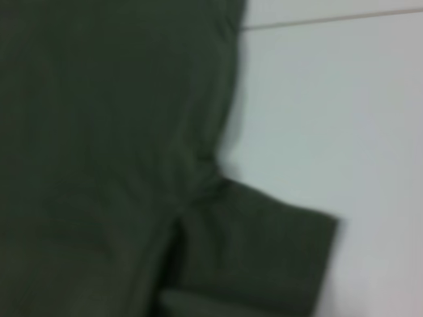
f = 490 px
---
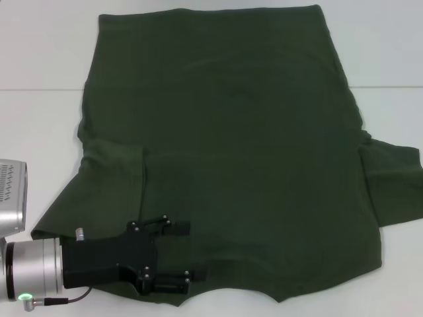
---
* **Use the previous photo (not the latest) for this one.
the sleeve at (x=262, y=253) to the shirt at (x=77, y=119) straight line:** 20 centimetres
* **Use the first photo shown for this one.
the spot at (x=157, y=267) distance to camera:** 33 centimetres
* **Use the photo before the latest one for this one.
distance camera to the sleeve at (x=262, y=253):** 31 centimetres
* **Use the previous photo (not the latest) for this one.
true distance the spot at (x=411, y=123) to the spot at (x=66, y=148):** 26 centimetres
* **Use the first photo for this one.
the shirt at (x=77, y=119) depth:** 42 centimetres
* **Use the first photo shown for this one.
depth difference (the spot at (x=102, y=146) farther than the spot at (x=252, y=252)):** 8 centimetres
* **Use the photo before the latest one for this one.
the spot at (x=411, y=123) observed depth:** 32 centimetres
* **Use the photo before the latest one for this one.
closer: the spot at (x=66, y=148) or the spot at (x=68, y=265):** the spot at (x=68, y=265)
